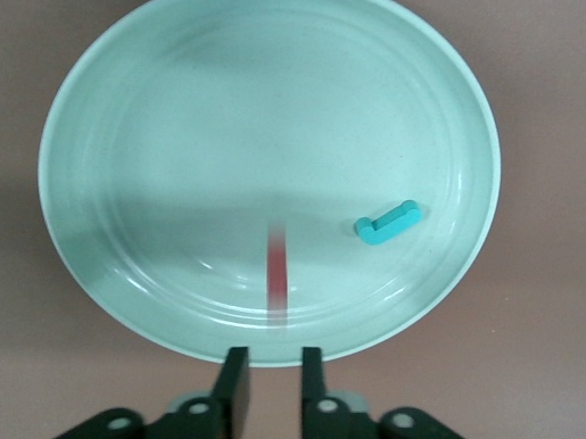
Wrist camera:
How far off is the green plate near 264,76 from whoever took this picture? Roughly is fine. Tell me briefly.
Around 180 millimetres.
In this image, which is closer: the spot at pixel 126,26 or the spot at pixel 198,298? Answer in a sentence.
The spot at pixel 126,26 is nearer the lens.
Estimate, in the real 3D scene, the distance from the green plate near 264,76 to the spot at pixel 262,9. Roughly is fine. Answer in a sentence.
I'd say 28 millimetres.
Find the distance between the spot at pixel 512,189 and the camera. Roughly is fine. Answer in a sentence.
It's roughly 228 millimetres from the lens.
what depth is the teal hook letter near 389,223 at
Roughly is fine. Answer in a sentence.
Its depth is about 219 millimetres.
Not the pixel distance, the real one: how far is the spot at pixel 512,189 from the teal hook letter near 389,223? Roughly is fine. Tell me briefly.
Around 70 millimetres.
What's the camera depth reading for the spot at pixel 262,9? Roughly is fine. Tell me briefly.
159 millimetres.
Would the spot at pixel 234,146 be farther from the viewpoint than the spot at pixel 69,282? Reply YES or NO.
NO
